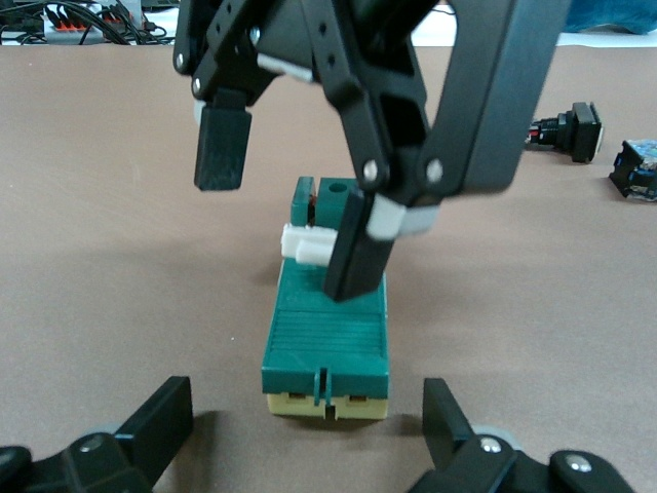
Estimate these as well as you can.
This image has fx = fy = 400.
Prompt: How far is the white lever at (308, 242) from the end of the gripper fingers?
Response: My estimate: 66 mm.

